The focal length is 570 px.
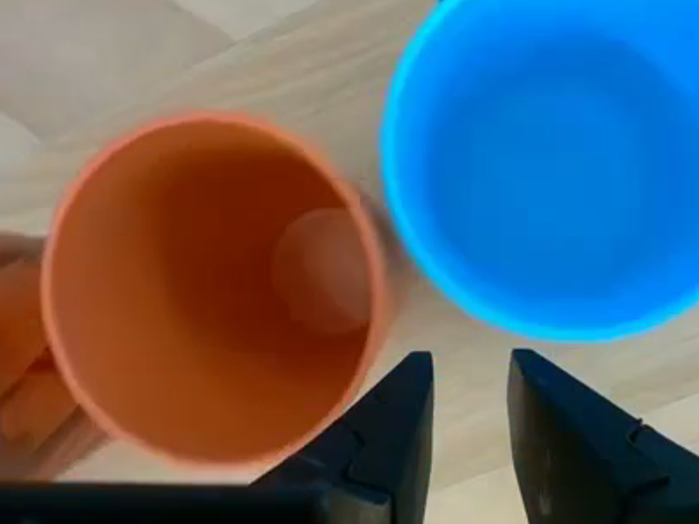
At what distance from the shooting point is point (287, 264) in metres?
0.24

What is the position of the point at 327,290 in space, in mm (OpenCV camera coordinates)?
(-8, 12, 240)

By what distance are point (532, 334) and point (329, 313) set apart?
0.411 feet

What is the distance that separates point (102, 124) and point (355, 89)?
13.1cm

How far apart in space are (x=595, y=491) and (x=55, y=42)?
334 millimetres

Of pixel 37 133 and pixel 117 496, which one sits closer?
pixel 117 496

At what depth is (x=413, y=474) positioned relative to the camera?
0.216 ft

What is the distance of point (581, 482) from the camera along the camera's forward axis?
0.07 metres

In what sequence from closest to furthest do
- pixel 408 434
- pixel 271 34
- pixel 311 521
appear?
pixel 311 521, pixel 408 434, pixel 271 34

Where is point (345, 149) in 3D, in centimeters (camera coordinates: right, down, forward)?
(-0.1, -5.3, 26.9)

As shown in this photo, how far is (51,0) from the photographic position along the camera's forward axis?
0.31 metres

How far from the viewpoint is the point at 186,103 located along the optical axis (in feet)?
0.95

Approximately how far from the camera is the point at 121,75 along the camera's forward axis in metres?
0.30

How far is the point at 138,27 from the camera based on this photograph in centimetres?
29.7

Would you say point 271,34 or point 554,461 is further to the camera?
point 271,34

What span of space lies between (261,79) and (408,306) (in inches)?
5.22

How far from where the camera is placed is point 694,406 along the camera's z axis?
233 mm
